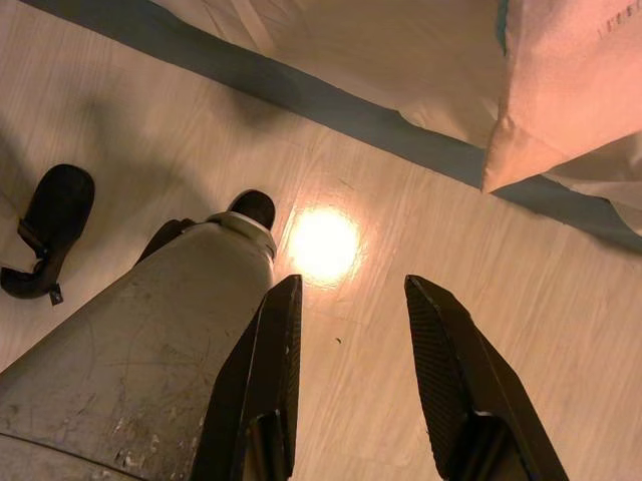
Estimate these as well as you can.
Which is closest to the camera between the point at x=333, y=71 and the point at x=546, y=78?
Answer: The point at x=546, y=78 is in front.
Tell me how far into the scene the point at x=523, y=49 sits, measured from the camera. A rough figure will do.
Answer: It's roughly 14 centimeters from the lens.
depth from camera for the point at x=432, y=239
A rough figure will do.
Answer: It's 66 centimeters away.
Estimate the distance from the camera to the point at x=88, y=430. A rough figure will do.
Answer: Estimated at 9 centimeters.
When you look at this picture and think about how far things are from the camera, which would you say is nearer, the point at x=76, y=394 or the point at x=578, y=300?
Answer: The nearer one is the point at x=76, y=394.
